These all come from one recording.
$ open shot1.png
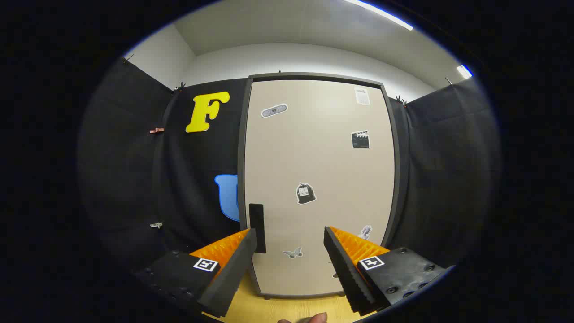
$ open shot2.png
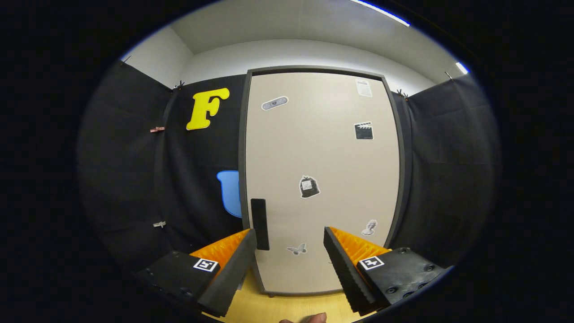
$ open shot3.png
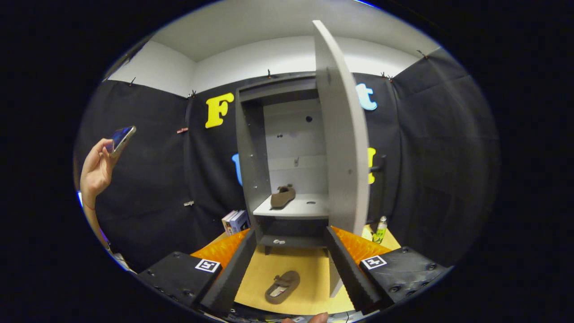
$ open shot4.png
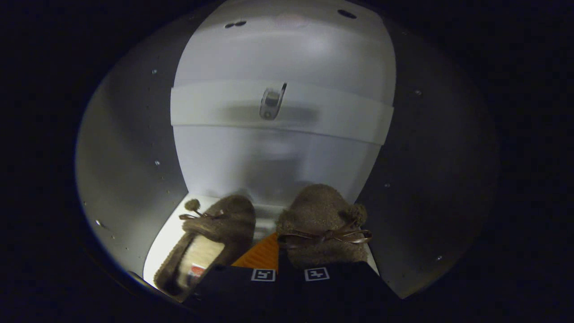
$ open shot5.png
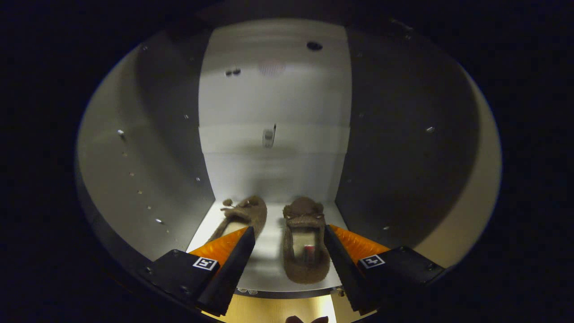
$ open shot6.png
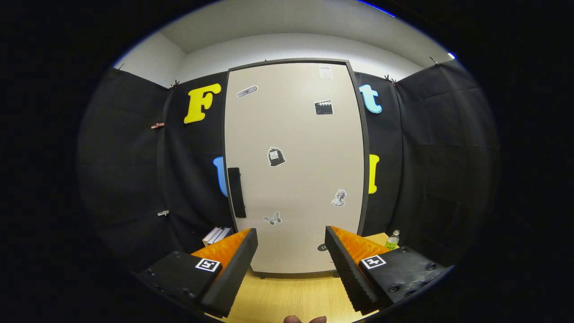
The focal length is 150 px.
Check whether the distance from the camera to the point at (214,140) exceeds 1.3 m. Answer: no
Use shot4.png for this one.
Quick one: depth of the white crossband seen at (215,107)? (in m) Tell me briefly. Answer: I'd say 0.160 m.
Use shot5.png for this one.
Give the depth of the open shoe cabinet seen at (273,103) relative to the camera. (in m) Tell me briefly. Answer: Roughly 0.265 m.
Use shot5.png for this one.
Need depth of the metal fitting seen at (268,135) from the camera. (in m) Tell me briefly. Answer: That's 0.295 m.
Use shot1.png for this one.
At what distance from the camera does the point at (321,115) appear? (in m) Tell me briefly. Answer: Roughly 0.302 m from the viewpoint.
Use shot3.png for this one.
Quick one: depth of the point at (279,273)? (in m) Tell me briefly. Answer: I'd estimate 0.504 m.
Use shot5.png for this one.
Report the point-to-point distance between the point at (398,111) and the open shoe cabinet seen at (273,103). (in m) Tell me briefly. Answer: approx 0.223 m
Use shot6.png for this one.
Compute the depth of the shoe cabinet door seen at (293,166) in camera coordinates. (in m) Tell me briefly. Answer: Around 0.349 m.
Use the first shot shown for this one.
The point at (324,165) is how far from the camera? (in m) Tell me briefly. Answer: Approximately 0.299 m.
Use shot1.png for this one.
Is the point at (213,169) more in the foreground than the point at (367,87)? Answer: no
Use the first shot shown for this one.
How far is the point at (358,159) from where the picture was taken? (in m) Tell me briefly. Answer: Looks like 0.295 m.
